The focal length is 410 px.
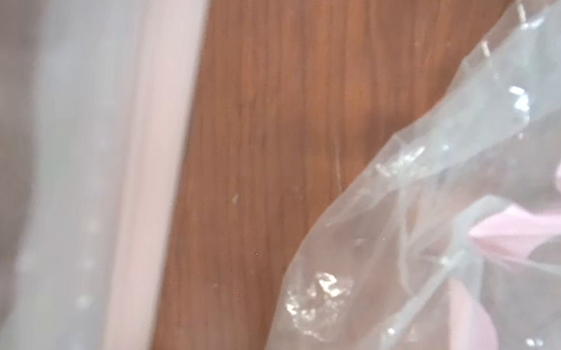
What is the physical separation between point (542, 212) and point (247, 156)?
0.295 feet

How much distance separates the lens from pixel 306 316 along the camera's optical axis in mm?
109

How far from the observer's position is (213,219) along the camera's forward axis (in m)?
0.099

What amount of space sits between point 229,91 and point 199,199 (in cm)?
2.5

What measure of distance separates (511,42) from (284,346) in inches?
4.31

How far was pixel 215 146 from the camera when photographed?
0.328ft

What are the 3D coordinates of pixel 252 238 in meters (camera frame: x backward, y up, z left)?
(-0.104, -0.016, 0.008)

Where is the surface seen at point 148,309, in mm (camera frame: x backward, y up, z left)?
(-90, -30, 31)

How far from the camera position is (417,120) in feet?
0.415

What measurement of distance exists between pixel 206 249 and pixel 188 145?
0.024m

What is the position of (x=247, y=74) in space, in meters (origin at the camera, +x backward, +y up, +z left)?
(-0.104, 0.022, 0.009)

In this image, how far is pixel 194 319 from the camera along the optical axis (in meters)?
0.097

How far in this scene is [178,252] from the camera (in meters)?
0.095

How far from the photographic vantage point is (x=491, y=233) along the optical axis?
126 mm

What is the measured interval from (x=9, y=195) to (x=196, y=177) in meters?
0.040

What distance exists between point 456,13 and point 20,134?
0.395 ft

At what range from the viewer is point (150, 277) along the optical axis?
9.1 cm

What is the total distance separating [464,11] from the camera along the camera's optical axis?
135mm
